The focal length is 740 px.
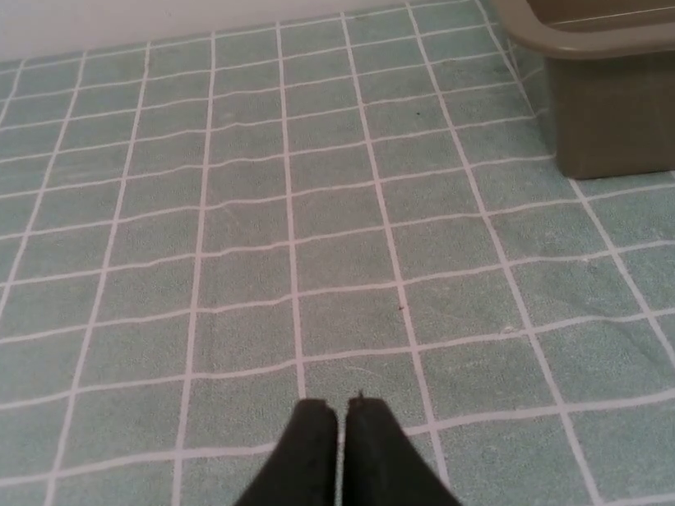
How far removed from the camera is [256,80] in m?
0.489

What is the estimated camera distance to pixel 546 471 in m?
0.254

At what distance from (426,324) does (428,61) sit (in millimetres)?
233

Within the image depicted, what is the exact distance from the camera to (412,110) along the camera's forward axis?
17.40 inches

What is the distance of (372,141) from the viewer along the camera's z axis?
42.0 cm

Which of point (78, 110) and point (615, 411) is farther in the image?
point (78, 110)

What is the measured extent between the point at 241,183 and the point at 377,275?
10.7cm

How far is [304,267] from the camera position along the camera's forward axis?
34.5 centimetres

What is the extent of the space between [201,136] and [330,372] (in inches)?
8.01

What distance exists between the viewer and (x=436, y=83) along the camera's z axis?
1.517 ft

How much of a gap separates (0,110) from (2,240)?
147 millimetres

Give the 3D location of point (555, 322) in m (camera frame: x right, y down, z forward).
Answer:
(0.089, 0.028, 0.305)

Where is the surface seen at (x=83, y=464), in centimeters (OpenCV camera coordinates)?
(-9.4, 7.9, 27.3)

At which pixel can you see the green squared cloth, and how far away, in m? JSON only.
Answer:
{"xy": [205, 235], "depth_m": 0.370}

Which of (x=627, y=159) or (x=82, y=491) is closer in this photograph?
(x=82, y=491)

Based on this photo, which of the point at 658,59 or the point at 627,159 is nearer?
the point at 658,59

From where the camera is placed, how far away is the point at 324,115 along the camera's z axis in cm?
44.7

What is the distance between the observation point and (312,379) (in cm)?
29.4

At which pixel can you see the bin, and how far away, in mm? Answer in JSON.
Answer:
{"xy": [665, 112], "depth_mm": 335}
